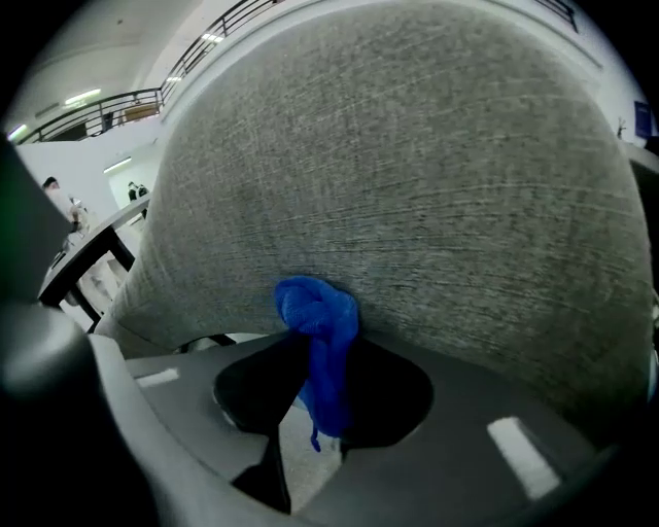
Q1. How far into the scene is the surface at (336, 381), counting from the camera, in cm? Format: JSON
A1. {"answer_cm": 8.3}

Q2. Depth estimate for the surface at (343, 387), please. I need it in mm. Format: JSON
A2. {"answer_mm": 83}

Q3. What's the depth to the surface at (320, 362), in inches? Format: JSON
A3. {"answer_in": 3.4}

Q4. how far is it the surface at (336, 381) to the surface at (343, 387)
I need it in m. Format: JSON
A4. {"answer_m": 0.007}

